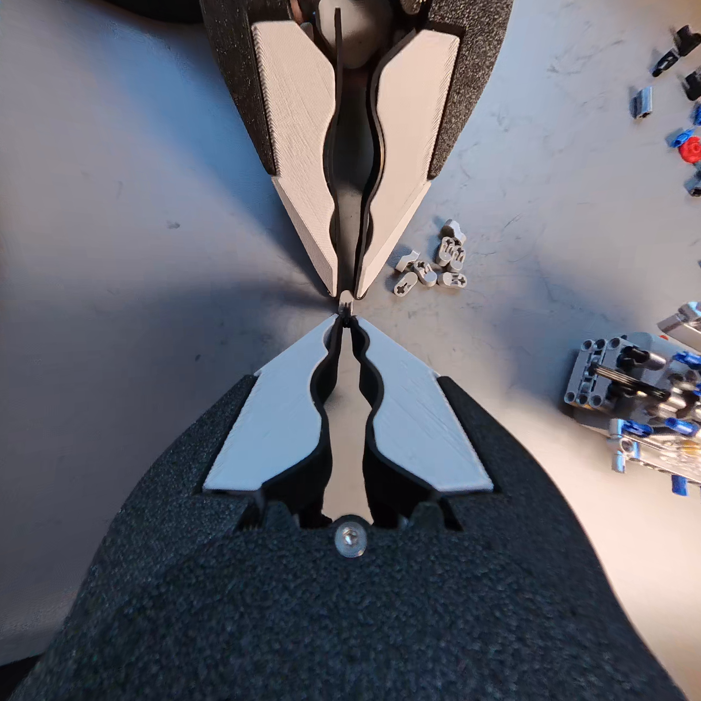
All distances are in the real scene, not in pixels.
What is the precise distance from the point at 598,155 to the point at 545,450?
0.19 meters

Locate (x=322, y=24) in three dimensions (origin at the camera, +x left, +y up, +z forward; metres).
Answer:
(0.009, 0.105, 0.095)

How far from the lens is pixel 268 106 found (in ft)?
0.33

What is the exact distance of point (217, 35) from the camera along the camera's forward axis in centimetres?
8.9

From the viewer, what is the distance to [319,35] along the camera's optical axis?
0.318 feet

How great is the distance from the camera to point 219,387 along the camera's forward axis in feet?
0.52

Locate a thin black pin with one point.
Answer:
(346,315)

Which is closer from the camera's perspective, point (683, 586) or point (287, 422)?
point (287, 422)

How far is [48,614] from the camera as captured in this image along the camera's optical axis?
0.473ft

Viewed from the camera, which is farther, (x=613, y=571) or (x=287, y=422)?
(x=613, y=571)

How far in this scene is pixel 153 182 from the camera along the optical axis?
15.9cm

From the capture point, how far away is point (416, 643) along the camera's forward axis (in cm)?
4.1

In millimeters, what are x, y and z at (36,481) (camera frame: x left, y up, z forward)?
(156, -65, 147)

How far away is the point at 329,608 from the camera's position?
0.04m

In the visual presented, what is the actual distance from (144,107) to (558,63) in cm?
25.0

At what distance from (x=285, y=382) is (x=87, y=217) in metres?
0.15

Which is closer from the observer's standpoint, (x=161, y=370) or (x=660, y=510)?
(x=161, y=370)

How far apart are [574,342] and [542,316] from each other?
2.5 cm
